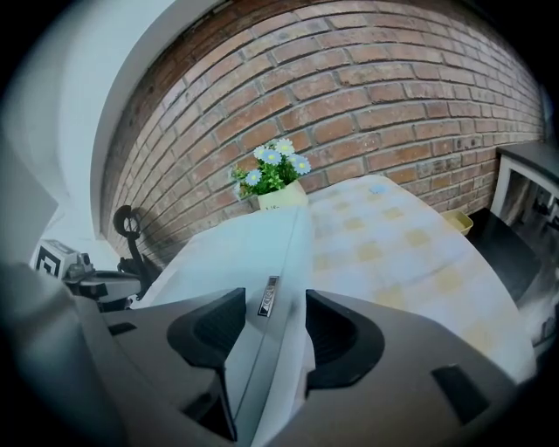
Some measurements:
[INFO] front-most of the surface at (250, 108), the surface at (372, 263): surface at (372, 263)
[INFO] d(the surface at (372, 263), the surface at (340, 132)) (centimetres): 31.8
[INFO] nearer of the surface at (346, 167) and the surface at (362, 189): surface at (362, 189)
[INFO] the surface at (281, 146) depth (from camera) (centimetres): 22.5
[INFO] depth at the surface at (210, 128) (centimetres): 31.7
